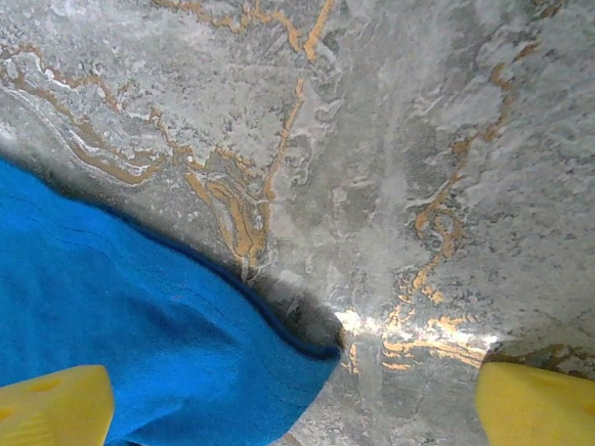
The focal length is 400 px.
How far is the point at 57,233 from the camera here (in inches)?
5.12

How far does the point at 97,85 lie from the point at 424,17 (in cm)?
8.7

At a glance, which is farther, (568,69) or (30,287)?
(30,287)

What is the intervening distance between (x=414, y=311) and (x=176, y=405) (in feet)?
0.311

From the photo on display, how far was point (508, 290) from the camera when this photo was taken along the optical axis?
0.272 feet

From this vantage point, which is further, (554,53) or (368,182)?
(368,182)

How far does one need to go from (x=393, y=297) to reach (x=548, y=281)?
3.2 centimetres

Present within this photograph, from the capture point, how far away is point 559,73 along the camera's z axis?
0.067m

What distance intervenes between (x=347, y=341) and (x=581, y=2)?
0.084 m

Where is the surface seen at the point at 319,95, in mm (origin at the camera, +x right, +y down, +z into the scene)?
(5, -27, 85)

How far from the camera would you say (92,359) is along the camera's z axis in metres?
0.137

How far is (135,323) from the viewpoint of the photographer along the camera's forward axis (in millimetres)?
129

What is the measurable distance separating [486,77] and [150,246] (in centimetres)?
9.4

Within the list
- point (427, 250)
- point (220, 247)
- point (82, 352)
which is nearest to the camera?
point (427, 250)

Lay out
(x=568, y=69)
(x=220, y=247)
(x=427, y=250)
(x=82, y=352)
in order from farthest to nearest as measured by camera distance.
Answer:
(x=82, y=352) → (x=220, y=247) → (x=427, y=250) → (x=568, y=69)

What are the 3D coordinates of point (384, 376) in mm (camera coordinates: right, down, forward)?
(23, 40, 104)

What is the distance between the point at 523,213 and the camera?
0.251 ft

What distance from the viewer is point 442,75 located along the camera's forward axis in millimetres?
74

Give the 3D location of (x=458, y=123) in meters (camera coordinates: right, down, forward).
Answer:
(0.030, -0.019, 0.076)

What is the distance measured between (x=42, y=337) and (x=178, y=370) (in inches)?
2.41

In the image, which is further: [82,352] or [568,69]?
[82,352]

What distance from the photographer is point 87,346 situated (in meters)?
0.138

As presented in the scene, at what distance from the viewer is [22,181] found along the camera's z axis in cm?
12.9
